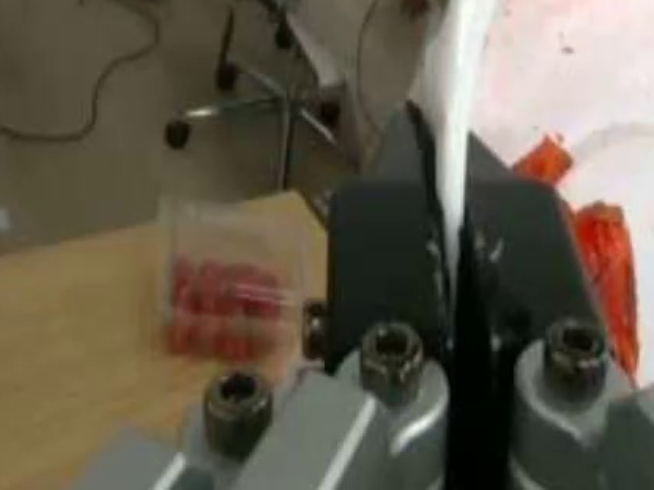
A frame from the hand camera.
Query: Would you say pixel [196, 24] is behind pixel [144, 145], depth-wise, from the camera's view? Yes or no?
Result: Yes
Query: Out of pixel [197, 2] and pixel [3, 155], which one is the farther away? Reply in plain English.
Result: Pixel [197, 2].
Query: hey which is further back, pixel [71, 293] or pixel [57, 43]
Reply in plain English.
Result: Pixel [57, 43] lies farther out.
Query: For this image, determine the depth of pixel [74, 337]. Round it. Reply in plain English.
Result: It's 0.6 m away.
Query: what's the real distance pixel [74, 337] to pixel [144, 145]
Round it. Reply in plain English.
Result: It comes to 1.7 m.
